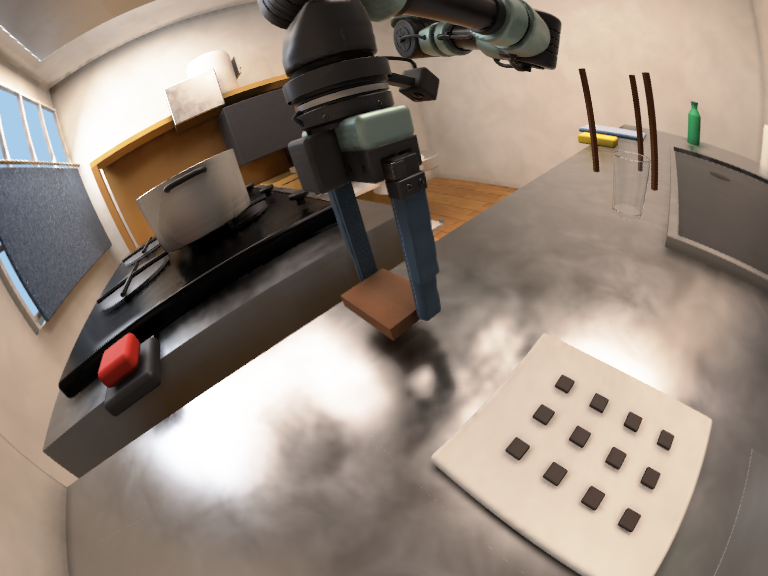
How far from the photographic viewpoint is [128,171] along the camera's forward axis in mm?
1501

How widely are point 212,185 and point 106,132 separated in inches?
97.42

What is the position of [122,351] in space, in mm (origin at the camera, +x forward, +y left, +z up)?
(224, 287, -70)

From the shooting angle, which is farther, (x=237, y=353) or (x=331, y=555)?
(x=237, y=353)

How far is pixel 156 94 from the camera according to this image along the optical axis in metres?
1.52

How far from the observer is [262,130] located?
1712mm

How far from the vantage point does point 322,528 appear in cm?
13.1

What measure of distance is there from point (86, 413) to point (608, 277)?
64.4 cm

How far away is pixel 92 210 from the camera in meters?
1.45

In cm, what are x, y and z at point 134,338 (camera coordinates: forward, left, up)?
(25.7, 30.0, -6.1)

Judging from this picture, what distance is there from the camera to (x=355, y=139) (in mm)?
143

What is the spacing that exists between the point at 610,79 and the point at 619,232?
8.134 feet

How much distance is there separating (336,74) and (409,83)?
0.09 meters

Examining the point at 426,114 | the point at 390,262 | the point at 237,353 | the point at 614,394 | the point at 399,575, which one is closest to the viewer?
the point at 399,575

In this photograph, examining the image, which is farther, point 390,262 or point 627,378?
point 390,262

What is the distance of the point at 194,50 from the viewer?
60.65 inches

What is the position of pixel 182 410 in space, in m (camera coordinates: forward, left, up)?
(0.227, 0.203, -0.124)

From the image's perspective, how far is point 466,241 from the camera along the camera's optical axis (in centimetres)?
35.6

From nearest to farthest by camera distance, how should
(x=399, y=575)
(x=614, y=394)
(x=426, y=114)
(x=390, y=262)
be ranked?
(x=399, y=575), (x=614, y=394), (x=390, y=262), (x=426, y=114)

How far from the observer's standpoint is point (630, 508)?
82 mm

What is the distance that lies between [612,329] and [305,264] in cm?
34.6

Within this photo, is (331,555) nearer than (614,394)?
Yes

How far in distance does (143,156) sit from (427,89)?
2469mm
